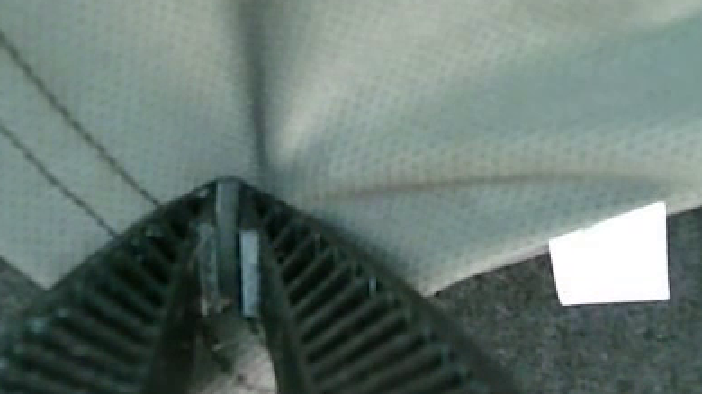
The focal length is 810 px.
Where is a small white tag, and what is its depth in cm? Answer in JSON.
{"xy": [611, 261], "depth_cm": 12.0}
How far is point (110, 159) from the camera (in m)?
0.119
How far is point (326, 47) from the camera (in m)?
0.109
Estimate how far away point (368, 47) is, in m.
0.110
